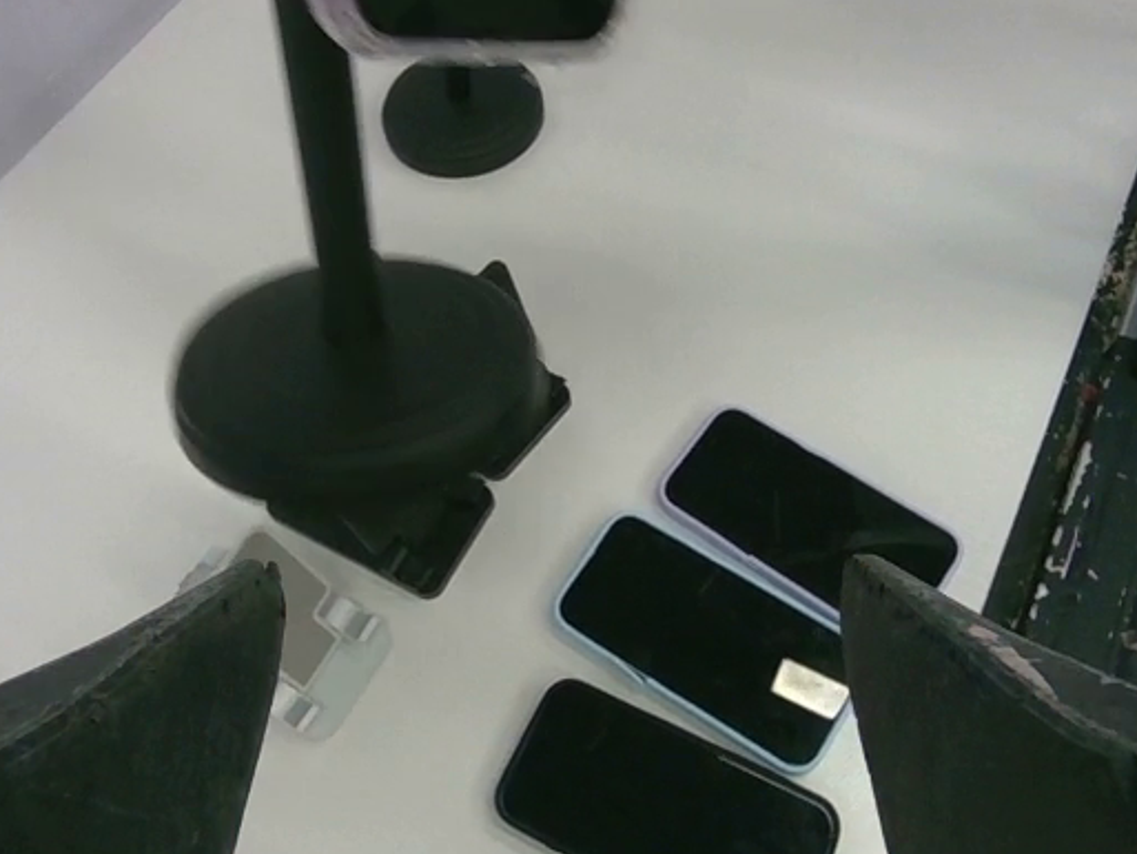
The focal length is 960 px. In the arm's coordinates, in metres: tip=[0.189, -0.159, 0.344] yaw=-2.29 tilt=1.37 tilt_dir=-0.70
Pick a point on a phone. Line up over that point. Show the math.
Phone: at (621, 790)
Where the gripper would land: (631, 830)
Gap right in the image ≈ -0.005 m
Gap up in the image ≈ 0.017 m
Image right, in the arm's axes = (cos(yaw), sin(yaw)) = (cos(-2.29), sin(-2.29)) = (-0.659, -0.752)
Image up, in the arm's axes = (-sin(yaw), cos(yaw)) = (0.752, -0.659)
Move = gap right * image right + gap up * image up = -0.005 * (-0.659, -0.752) + 0.017 * (0.752, -0.659) = (0.016, -0.007) m
New position = tip + move = (0.189, -0.159) + (0.016, -0.007) = (0.205, -0.166) m
Length of the move = sqrt(0.016^2 + (-0.007)^2) = 0.017 m
Already lined up (within 0.02 m)? 0.017 < 0.02, so yes
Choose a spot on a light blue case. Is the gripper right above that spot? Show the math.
Light blue case: at (590, 646)
Where the gripper would land: (631, 830)
Gap right in the image ≈ -0.018 m
Gap up in the image ≈ 0.087 m
Image right, in the arm's axes = (cos(yaw), sin(yaw)) = (cos(-2.29), sin(-2.29)) = (-0.659, -0.752)
Image up, in the arm's axes = (-sin(yaw), cos(yaw)) = (0.752, -0.659)
Move = gap right * image right + gap up * image up = -0.018 * (-0.659, -0.752) + 0.087 * (0.752, -0.659) = (0.077, -0.044) m
New position = tip + move = (0.189, -0.159) + (0.077, -0.044) = (0.266, -0.203) m
Length of the move = sqrt(0.077^2 + (-0.044)^2) = 0.089 m
Lined up (within 0.02 m)? 0.089 >= 0.02, so no
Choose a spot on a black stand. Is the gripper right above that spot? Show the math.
Black stand: at (369, 391)
Where the gripper would land: (631, 830)
Gap right in the image ≈ -0.064 m
Gap up in the image ≈ 0.093 m
Image right, in the arm's axes = (cos(yaw), sin(yaw)) = (cos(-2.29), sin(-2.29)) = (-0.659, -0.752)
Image up, in the arm's axes = (-sin(yaw), cos(yaw)) = (0.752, -0.659)
Move = gap right * image right + gap up * image up = -0.064 * (-0.659, -0.752) + 0.093 * (0.752, -0.659) = (0.112, -0.013) m
New position = tip + move = (0.189, -0.159) + (0.112, -0.013) = (0.301, -0.172) m
Length of the move = sqrt(0.112^2 + (-0.013)^2) = 0.113 m
Lined up (within 0.02 m)? 0.113 >= 0.02, so no
